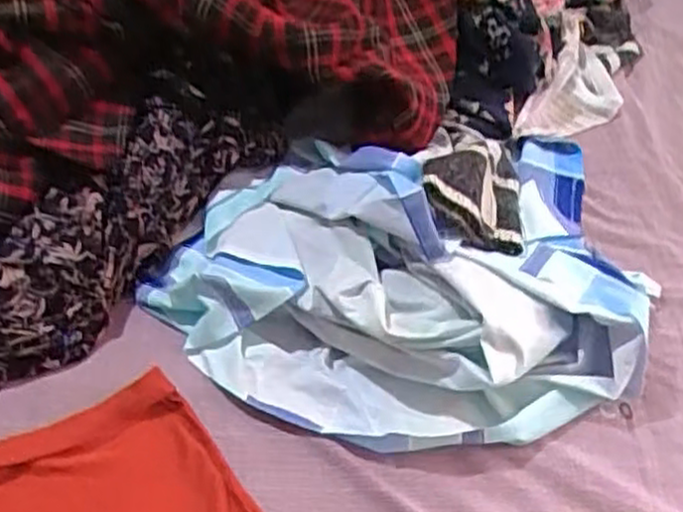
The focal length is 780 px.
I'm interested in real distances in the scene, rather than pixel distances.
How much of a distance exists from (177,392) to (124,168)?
216mm

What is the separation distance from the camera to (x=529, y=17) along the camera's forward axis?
2.729ft

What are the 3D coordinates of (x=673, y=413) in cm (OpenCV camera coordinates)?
(26.4, 12.5, 63.2)

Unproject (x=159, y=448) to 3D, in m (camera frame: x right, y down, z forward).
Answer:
(-0.133, 0.141, 0.569)

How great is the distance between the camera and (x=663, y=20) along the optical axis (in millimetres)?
1055

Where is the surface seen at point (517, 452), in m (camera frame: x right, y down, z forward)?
(0.129, 0.144, 0.578)

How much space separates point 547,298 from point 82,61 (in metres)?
0.46

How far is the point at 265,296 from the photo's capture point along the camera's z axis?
0.63 metres

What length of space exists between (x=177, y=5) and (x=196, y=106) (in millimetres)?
92

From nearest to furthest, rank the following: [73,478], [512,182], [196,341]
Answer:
[73,478] → [196,341] → [512,182]

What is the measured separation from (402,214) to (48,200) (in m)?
0.31

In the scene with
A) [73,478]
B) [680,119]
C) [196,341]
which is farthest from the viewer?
[680,119]

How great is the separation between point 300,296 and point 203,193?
6.21 inches

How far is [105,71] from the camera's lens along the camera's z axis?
726 millimetres

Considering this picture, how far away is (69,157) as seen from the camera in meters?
0.68

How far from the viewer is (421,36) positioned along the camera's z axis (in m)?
0.80

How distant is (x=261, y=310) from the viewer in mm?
624

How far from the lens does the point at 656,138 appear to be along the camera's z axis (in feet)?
2.83

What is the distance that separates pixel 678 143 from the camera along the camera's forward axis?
2.843ft

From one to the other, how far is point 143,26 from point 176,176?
0.488 feet

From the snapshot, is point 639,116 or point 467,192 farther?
point 639,116

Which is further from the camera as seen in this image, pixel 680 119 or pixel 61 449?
pixel 680 119

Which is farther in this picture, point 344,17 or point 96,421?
point 344,17
